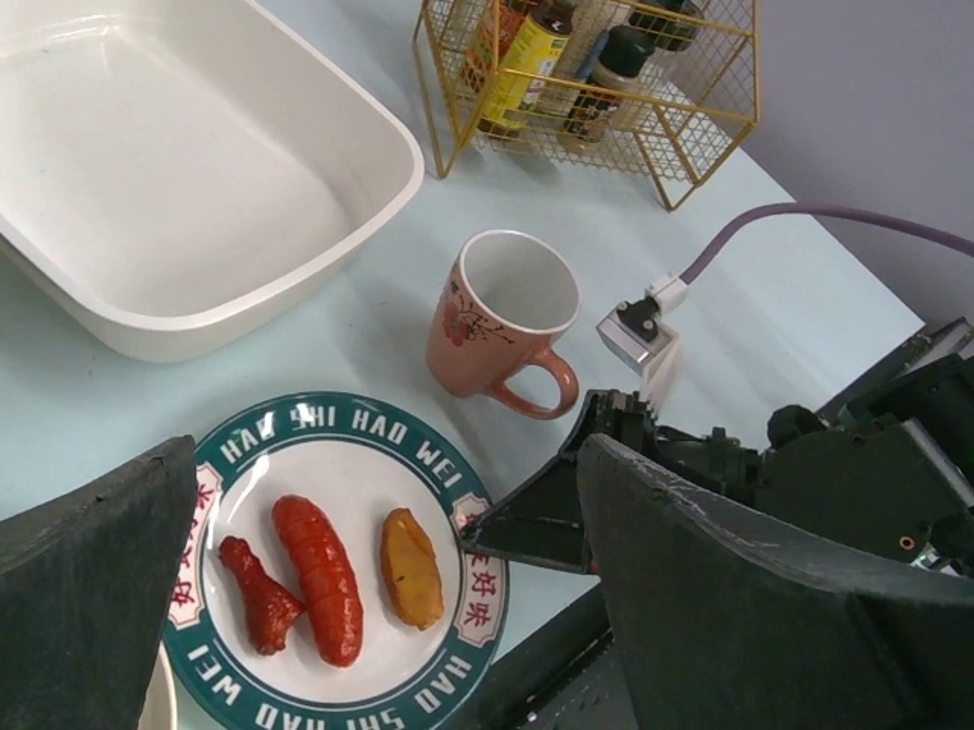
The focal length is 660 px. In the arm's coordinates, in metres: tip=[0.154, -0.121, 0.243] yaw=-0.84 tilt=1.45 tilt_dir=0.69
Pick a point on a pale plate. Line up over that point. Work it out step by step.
Pale plate: pixel (332, 447)
Where the gripper would land: (272, 637)
Gap right in the image ≈ 0.028 m
Gap up in the image ≈ 0.116 m
Image right, in the arm's axes = (cos(yaw), sin(yaw)) = (cos(-0.84), sin(-0.84)) = (0.667, -0.745)
Image up, in the arm's axes = (-sin(yaw), cos(yaw)) = (0.745, 0.667)
Move = gap right * image right + gap up * image up = 0.028 * (0.667, -0.745) + 0.116 * (0.745, 0.667) = (0.105, 0.057) m
Goal = tip + move = (0.154, -0.121) + (0.105, 0.057) = (0.259, -0.064) m
Distance to move = sqrt(0.105^2 + 0.057^2) = 0.119 m
Lined up before the move (within 0.02 m)? 0.119 >= 0.02, so no
